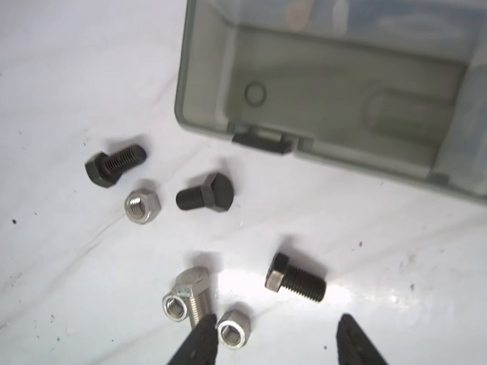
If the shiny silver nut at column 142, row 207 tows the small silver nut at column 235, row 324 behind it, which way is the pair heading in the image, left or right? left
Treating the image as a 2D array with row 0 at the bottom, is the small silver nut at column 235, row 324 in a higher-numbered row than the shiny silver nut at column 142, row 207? no
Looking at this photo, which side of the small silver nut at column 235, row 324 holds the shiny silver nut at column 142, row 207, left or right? left
